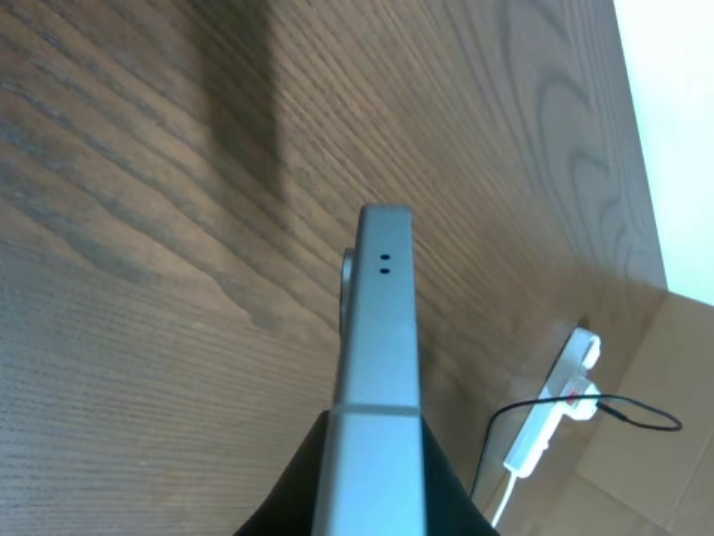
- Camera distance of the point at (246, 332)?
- That's 24.8 cm.
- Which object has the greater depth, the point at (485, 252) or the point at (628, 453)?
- Looks like the point at (628, 453).
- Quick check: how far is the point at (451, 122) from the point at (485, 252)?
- Looks like 12.5 cm.
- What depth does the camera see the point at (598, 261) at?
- About 58.9 cm.
